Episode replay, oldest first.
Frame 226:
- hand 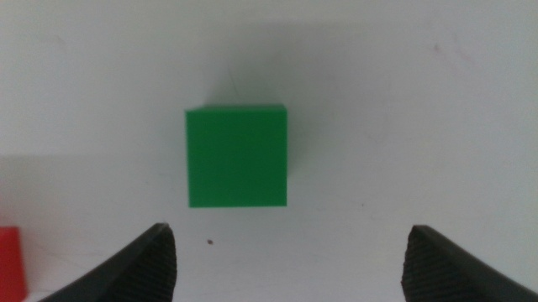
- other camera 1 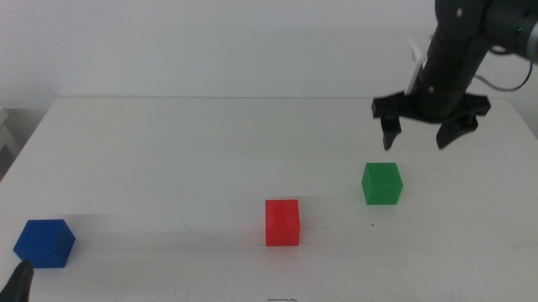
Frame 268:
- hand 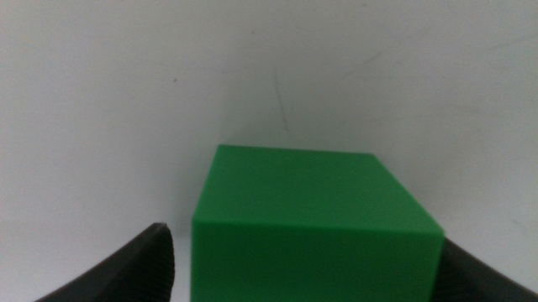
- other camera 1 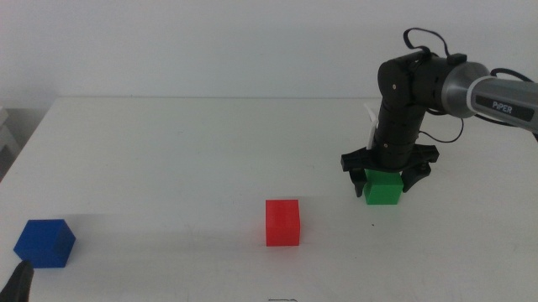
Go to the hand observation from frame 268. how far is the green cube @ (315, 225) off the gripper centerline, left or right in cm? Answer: 0.4 centimetres right
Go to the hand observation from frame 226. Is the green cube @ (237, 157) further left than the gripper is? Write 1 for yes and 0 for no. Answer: 1
